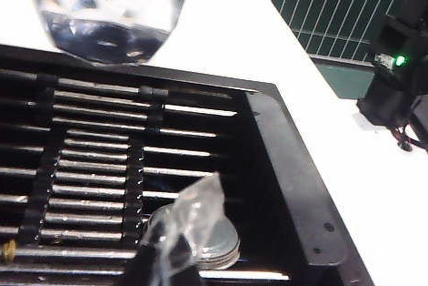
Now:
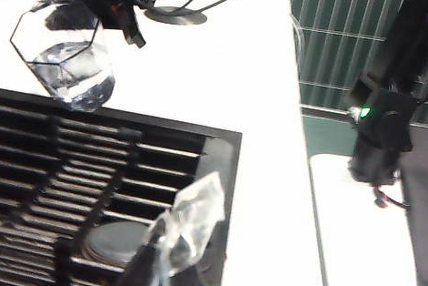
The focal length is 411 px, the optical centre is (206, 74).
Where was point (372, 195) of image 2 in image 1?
[393, 138]
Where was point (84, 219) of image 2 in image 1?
[122, 205]
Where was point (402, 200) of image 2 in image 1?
[419, 140]
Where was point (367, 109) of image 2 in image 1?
[404, 56]
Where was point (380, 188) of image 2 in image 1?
[396, 131]
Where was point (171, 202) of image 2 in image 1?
[212, 171]
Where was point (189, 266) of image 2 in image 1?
on the gripper
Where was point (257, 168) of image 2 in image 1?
[309, 124]
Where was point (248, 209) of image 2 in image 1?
[329, 174]
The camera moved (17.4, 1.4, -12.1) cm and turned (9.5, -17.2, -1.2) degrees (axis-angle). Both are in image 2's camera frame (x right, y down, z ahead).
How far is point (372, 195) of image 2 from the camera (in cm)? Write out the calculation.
In image 1: (393, 138)
Lens distortion: small
Without the rotation = (393, 138) rotated by (-9.5, 17.2, 1.2) degrees = (584, 241)
Disparity in x = 584 - 372 = 212 px
Pixels from centre = 584 - 206 = 378 px
Depth = (focal length × move right - pixels from centre × move ahead) / disparity = (411 × 17.4 - 378 × (-12.1)) / 212 = (7151.4 - (-4573.8)) / 212 = 11725.2 / 212 = 55.3 cm
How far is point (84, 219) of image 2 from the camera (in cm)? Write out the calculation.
In image 1: (122, 205)
Lens distortion: small
Without the rotation = (122, 205) rotated by (-9.5, 17.2, 1.2) degrees = (242, 282)
Disparity in x = 242 - 84 = 158 px
Pixels from centre = 242 - 206 = 36 px
Depth = (focal length × move right - pixels from centre × move ahead) / disparity = (411 × 17.4 - 36 × (-12.1)) / 158 = (7151.4 - (-435.6)) / 158 = 7587 / 158 = 48.0 cm
